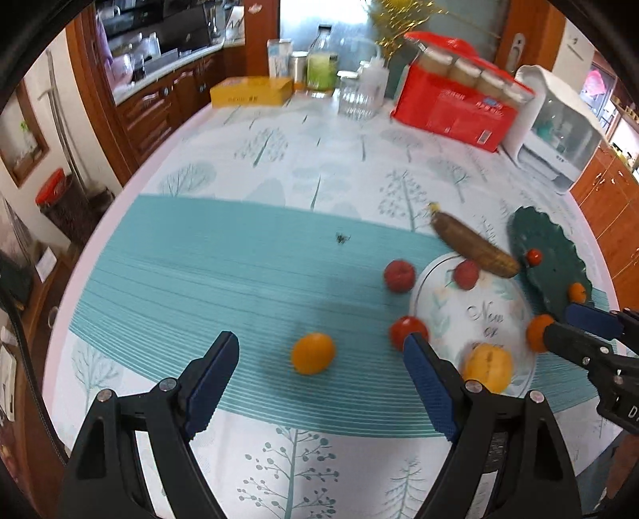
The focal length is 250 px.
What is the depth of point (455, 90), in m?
0.33
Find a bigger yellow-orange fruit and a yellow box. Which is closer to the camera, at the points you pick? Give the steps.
Bigger yellow-orange fruit: pixel (314, 352), depth ≈ 18.0 cm
Yellow box: pixel (234, 90), depth ≈ 42.5 cm
Comparison: 18.0 < 42.5
Closer: bigger yellow-orange fruit
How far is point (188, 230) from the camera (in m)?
0.26
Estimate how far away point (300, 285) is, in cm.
23.8
